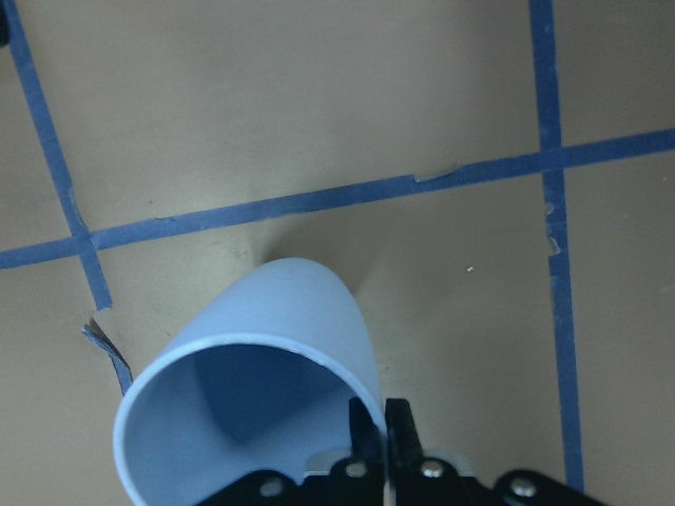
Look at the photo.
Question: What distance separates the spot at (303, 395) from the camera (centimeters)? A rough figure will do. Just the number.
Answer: 23

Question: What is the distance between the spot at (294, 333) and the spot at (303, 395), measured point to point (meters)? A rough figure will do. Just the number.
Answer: 0.10

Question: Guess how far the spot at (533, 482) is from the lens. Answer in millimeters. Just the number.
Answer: 105

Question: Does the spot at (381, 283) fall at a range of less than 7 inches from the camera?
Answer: No

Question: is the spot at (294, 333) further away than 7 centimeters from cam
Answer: Yes

